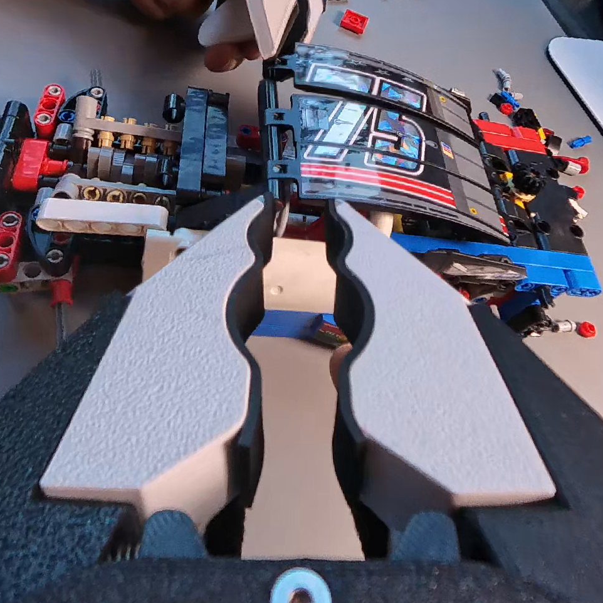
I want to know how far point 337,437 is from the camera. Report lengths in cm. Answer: approximately 8.3 cm
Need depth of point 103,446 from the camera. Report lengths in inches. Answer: approximately 2.8 in
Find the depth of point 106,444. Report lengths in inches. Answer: approximately 2.8 in
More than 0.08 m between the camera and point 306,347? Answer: yes
